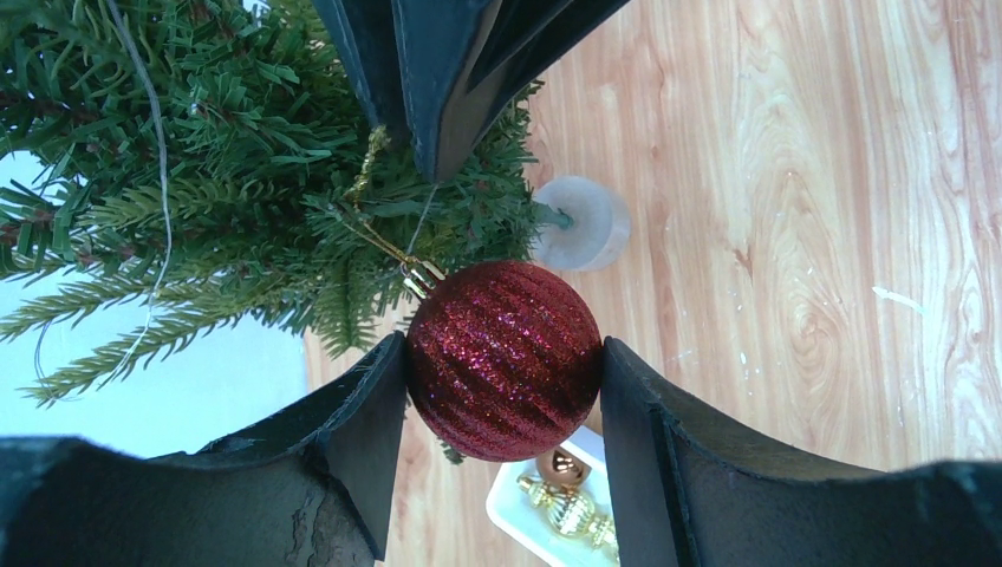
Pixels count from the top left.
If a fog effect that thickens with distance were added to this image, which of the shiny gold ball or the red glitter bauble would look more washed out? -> The shiny gold ball.
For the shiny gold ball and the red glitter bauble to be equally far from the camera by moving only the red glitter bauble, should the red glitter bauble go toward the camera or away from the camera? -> Away from the camera.
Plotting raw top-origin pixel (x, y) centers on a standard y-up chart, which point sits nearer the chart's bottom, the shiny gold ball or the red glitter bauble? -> The red glitter bauble.
